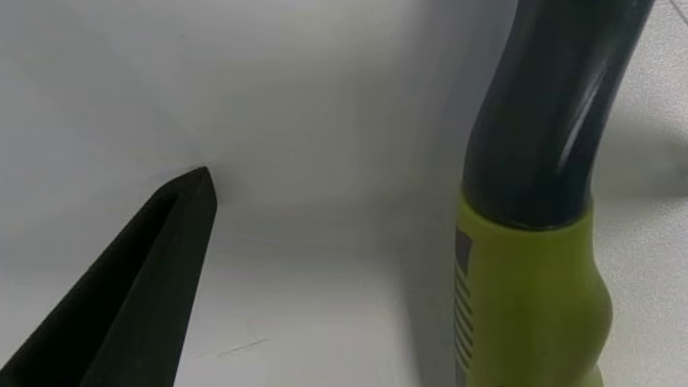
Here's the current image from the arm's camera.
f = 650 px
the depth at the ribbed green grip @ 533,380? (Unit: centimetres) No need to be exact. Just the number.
11
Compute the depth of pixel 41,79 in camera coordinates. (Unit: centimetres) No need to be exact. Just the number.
12
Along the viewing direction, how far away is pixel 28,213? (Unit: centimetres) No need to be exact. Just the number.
14
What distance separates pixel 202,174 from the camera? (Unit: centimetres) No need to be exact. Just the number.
12
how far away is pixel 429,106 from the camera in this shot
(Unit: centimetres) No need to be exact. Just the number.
12
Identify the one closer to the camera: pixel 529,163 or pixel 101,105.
pixel 529,163
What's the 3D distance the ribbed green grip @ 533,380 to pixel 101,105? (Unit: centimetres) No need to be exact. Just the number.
9
